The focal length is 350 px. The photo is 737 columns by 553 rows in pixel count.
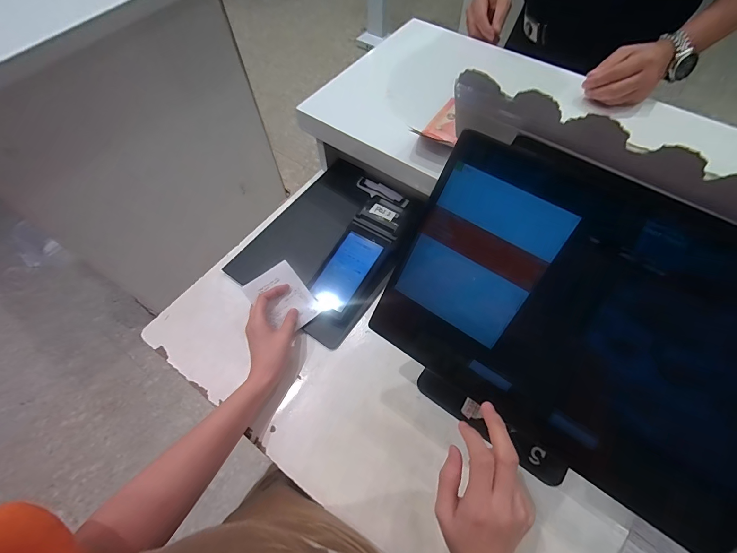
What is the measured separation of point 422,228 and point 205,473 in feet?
1.15

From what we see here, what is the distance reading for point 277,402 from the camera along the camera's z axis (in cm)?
48.1

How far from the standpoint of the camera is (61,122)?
86.0 cm

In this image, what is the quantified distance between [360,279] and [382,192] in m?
0.21

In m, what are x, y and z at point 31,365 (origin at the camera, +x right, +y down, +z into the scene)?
(-1.238, 0.327, 1.283)

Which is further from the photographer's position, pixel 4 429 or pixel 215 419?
pixel 4 429

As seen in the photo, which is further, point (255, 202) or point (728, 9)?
point (255, 202)

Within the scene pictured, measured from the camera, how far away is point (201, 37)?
3.300 ft

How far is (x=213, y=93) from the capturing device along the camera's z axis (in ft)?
4.06

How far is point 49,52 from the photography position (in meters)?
0.67

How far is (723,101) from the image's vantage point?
1.92 m

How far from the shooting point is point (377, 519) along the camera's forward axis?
16.48 inches

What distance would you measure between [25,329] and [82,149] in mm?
854

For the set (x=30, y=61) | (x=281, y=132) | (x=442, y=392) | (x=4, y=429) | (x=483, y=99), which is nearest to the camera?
(x=483, y=99)

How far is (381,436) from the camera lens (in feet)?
1.52

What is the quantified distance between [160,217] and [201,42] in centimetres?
73.3

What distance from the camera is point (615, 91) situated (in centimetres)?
52.7

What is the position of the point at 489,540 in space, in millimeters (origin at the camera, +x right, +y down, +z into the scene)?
(98, 214, 282)

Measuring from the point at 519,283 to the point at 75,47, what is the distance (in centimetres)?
95.7

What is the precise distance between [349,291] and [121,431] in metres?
1.18

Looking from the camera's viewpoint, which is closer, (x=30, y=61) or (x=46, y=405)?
(x=30, y=61)

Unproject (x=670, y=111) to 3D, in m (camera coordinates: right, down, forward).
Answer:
(0.466, -0.255, 0.537)

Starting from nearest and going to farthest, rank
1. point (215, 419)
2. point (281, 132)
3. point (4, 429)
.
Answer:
point (215, 419) → point (4, 429) → point (281, 132)
